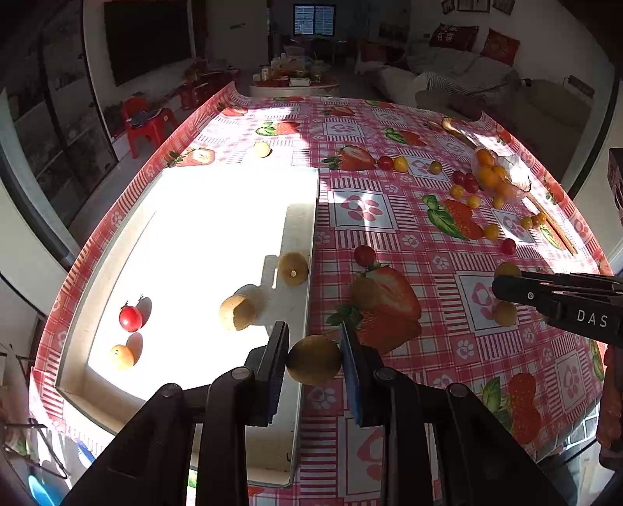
Input: Is it the case that the surface at [400, 120] is closer to the camera than the surface at [322, 227]? True or false?
Output: false
Input: Depth estimate for the surface at [257, 434], please. Report lengths in centimetres. Reply in plain English.
Output: The camera is 13.1 centimeters from the surface at [257, 434].
Input: Give me the range from the camera to the surface at [315, 423]. Report lengths in centimetres. Reply in plain English.
Output: The camera is 14.1 centimeters from the surface at [315, 423].
